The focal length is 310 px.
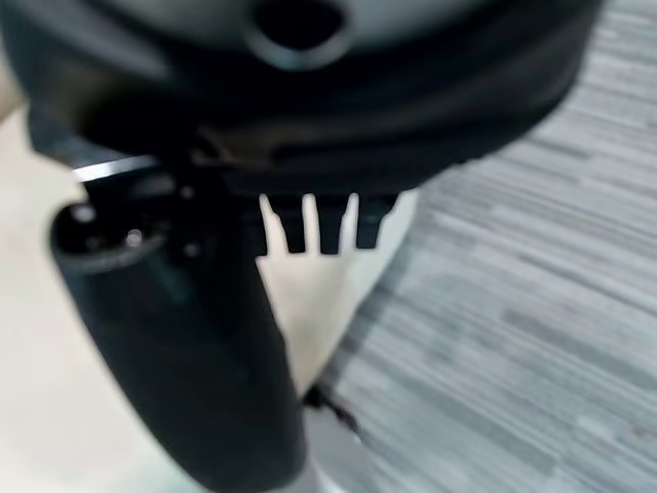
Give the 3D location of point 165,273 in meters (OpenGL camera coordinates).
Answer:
(-0.035, -0.004, -0.067)

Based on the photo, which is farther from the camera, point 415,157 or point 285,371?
point 285,371

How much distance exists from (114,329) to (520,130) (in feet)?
0.325

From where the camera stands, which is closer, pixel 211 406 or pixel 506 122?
pixel 506 122

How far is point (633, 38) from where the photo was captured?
75.5cm

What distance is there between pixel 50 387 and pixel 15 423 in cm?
4.2

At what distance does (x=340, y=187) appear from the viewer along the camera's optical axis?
7.9cm

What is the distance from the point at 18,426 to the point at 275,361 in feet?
1.031

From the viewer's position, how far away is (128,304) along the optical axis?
67mm

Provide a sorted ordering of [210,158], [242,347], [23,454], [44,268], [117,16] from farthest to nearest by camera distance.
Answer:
[44,268] → [23,454] → [242,347] → [210,158] → [117,16]

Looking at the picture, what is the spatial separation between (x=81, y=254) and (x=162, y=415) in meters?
0.050

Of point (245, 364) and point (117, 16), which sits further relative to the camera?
point (245, 364)

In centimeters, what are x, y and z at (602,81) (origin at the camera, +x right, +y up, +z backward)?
(66.2, 42.3, -73.6)

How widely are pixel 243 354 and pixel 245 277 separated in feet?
0.071

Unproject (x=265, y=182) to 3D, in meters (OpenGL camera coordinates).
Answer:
(-0.015, 0.018, -0.074)

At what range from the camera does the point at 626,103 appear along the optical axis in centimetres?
70.3

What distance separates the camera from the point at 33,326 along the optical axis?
294 mm

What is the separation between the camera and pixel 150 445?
25.8 cm

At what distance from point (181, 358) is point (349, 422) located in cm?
61.5

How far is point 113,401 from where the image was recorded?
254 millimetres

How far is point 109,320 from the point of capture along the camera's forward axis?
0.069 meters

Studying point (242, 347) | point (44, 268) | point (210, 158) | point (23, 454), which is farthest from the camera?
point (44, 268)

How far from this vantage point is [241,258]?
3.20 inches
